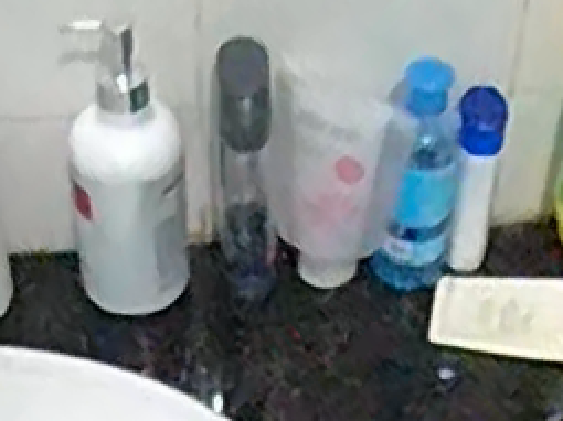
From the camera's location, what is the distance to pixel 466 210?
786 mm

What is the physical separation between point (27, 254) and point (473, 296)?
11.36 inches

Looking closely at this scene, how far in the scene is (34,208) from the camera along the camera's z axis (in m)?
0.808

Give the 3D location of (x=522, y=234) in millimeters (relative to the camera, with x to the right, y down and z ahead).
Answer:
(160, 16, 827)

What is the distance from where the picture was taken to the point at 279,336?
0.817m

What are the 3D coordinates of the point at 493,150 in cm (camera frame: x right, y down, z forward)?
(12.9, -3.6, 75.7)

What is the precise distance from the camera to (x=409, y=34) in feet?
2.416

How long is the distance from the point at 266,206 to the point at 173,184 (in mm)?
69

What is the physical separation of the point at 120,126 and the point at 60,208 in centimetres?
12.4

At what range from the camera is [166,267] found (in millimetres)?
778

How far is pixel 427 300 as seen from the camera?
31.84 inches

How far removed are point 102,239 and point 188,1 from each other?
152 millimetres

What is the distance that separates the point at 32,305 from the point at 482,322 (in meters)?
0.291

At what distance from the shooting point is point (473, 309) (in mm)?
790

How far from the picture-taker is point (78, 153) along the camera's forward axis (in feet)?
2.354

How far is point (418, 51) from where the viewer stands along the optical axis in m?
0.745

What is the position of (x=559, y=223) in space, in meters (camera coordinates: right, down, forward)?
(0.178, 0.009, 0.794)

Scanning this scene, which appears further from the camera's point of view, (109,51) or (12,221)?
(12,221)

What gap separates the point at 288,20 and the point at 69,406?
0.831 ft

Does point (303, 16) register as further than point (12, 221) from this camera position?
No

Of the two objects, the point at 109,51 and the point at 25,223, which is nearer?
the point at 109,51
